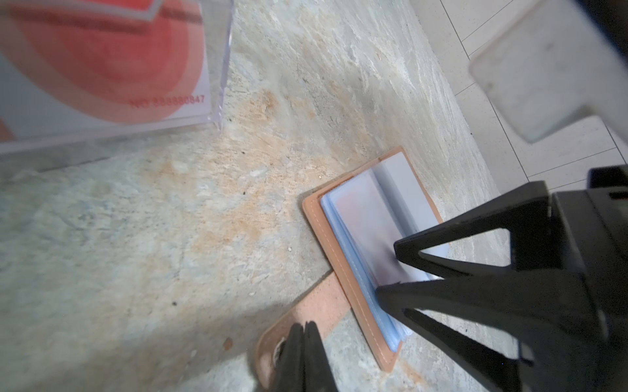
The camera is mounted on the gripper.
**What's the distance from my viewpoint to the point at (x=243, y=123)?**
11.7 centimeters

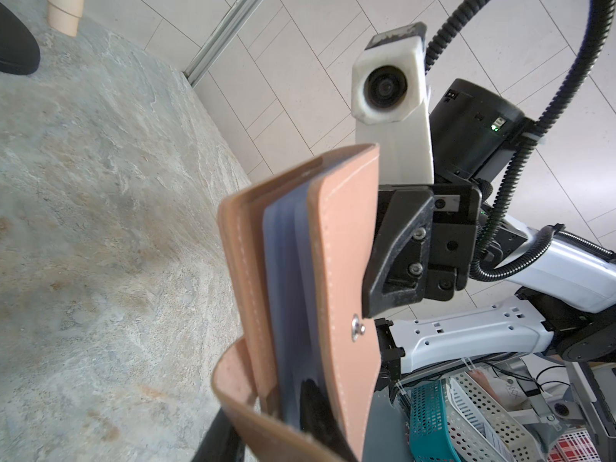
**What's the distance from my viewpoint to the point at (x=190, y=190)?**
42.3 centimeters

